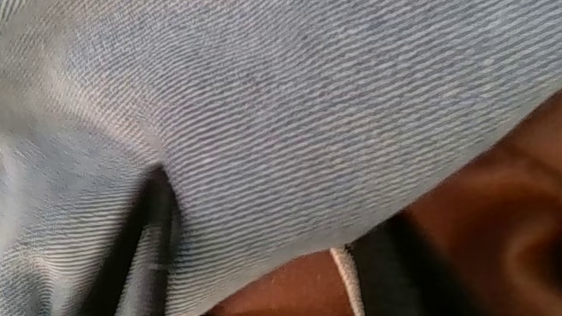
Check which of point (19, 313) and point (244, 113) is farther from the camera.

point (19, 313)

Straight-line distance, point (19, 313) to point (256, 105)? No need to be exact.

8 centimetres

I'm wondering how far point (47, 238) is from point (244, 113). No need to be exact.

6 centimetres

Could you estimate how far point (110, 44) is from the camera? No need to be exact.

10 centimetres

How far are point (267, 122) and point (110, 44) from each other? No need to be exact.

4 centimetres

Where along the depth axis is point (267, 122), counting from the camera? No need to be exact.

9 centimetres

